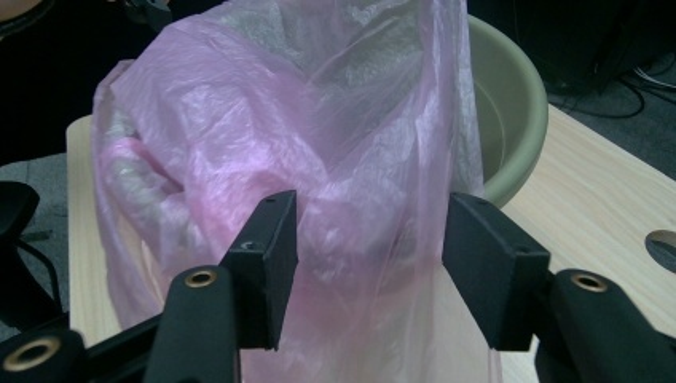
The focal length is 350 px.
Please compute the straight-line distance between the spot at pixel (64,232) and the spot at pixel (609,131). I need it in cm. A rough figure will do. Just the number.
216
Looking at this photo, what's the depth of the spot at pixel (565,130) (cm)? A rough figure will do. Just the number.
43
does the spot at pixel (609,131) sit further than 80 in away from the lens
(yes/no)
No.
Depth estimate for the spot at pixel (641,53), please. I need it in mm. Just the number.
1519
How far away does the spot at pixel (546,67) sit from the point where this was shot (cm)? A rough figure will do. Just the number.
158
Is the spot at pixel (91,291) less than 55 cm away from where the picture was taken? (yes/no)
Yes.
